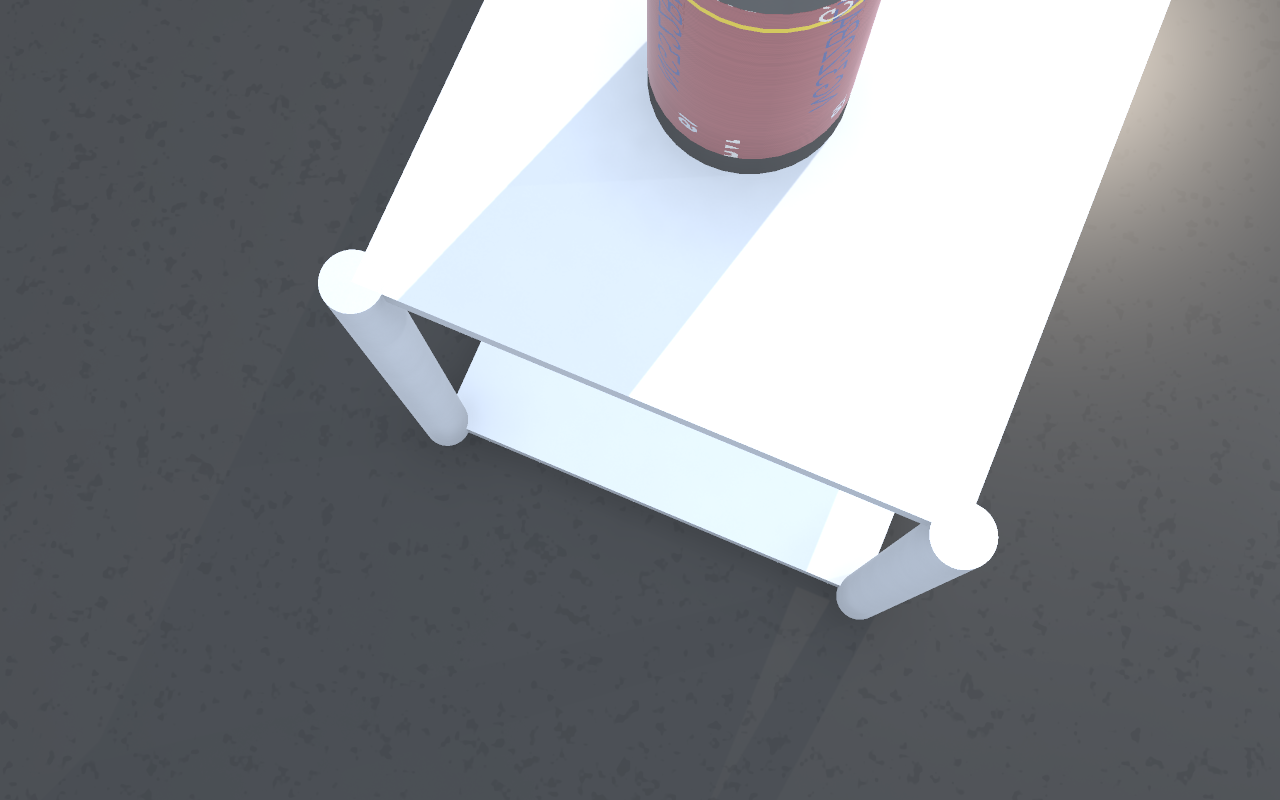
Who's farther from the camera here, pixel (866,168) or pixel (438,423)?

My answer is pixel (438,423).

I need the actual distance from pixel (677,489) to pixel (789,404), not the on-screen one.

Somewhere around 25.2 cm.

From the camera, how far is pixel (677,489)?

Approximately 76.9 cm.

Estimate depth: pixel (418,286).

I'd estimate 53.0 cm.

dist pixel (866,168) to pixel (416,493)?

Roughly 32.6 cm in a straight line.

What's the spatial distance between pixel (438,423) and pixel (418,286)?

The distance is about 20.3 cm.

